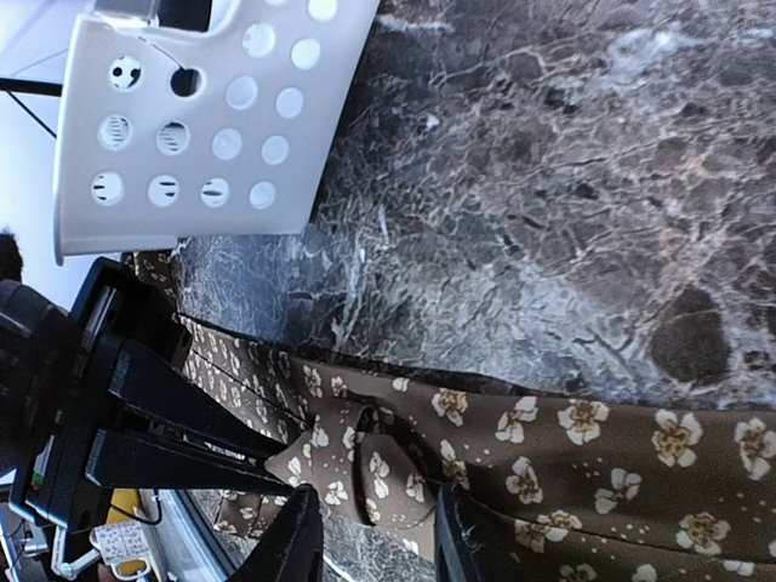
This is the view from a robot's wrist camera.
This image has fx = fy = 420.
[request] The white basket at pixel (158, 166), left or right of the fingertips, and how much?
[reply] 0.057 m to the left
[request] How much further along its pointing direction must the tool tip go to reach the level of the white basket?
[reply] 0.037 m
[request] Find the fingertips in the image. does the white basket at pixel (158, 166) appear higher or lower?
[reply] higher
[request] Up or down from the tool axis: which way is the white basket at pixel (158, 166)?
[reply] up
